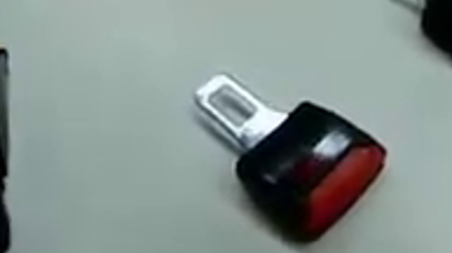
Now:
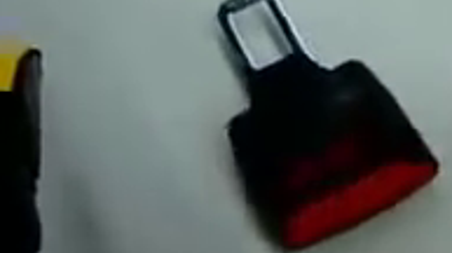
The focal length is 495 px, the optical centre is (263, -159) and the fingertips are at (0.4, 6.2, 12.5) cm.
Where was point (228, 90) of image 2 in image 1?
[219, 155]
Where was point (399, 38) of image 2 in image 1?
[325, 84]
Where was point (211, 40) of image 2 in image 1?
[194, 124]
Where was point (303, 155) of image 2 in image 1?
[297, 160]
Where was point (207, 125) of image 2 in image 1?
[212, 181]
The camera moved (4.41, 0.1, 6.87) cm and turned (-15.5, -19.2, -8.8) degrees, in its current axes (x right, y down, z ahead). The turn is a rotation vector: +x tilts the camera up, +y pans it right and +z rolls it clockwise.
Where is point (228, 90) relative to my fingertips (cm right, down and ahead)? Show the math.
In image 1: (219, 155)
Lens distortion: too large to triangulate
Depth by eye ≈ 15.2 cm
Right of the camera ≈ -1.2 cm
Down from the camera ≈ 8.4 cm
From the fingertips = (right, down, depth) − fingertips = (-1.2, 8.4, 15.2) − (0.4, 6.2, 12.5) = (-1.6, 2.2, 2.7) cm
Between the fingers? no
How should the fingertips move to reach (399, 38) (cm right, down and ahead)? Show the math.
In image 1: (325, 84)
Lens distortion: too large to triangulate
Depth by eye ≈ 15.6 cm
Right of the camera ≈ 4.7 cm
Down from the camera ≈ 6.8 cm
From the fingertips = (right, down, depth) − fingertips = (4.7, 6.8, 15.6) − (0.4, 6.2, 12.5) = (4.3, 0.6, 3.1) cm
Between the fingers? no
